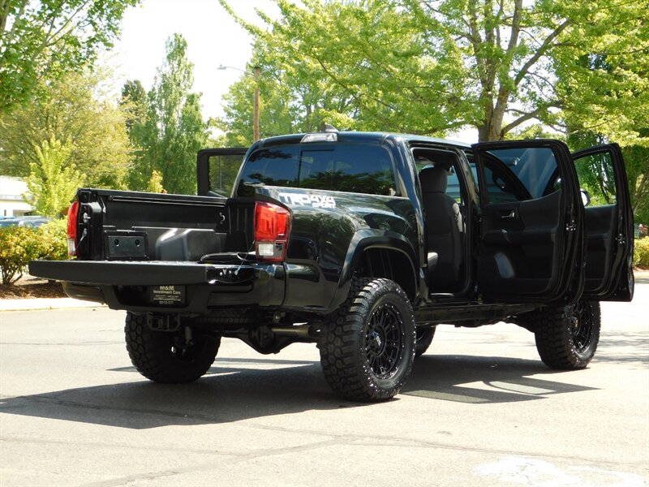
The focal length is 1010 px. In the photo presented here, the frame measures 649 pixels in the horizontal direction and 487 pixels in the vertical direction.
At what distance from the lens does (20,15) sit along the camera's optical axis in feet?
72.5

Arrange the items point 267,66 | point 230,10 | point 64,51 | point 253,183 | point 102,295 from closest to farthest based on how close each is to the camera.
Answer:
point 102,295
point 253,183
point 64,51
point 230,10
point 267,66

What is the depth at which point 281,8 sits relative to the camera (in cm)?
2903

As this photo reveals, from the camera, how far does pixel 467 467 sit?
5.50 meters

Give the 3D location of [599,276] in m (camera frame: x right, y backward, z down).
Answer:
(2.54, -9.31, 0.30)

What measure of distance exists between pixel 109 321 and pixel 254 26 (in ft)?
55.1

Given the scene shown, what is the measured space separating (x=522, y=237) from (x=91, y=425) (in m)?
4.04

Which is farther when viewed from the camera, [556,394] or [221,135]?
[221,135]

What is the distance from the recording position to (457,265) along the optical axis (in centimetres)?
884

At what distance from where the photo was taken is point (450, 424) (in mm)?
6883

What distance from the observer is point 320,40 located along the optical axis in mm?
28047

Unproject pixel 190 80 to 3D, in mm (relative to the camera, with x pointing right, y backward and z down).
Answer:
(-9178, -68875, -11119)

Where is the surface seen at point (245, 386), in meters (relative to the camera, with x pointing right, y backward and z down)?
(-0.68, -8.64, 1.23)

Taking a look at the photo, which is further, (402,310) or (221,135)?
(221,135)

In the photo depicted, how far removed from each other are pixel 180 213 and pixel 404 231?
5.82 feet

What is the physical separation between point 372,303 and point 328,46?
2096 cm

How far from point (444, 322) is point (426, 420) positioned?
1.97 metres

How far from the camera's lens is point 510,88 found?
1022 inches

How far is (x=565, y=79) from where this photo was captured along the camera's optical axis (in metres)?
27.3

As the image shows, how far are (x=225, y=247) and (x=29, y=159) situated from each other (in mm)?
58285

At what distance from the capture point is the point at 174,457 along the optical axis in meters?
5.68

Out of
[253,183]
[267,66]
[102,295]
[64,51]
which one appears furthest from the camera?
[267,66]

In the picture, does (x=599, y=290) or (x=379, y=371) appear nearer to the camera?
(x=379, y=371)
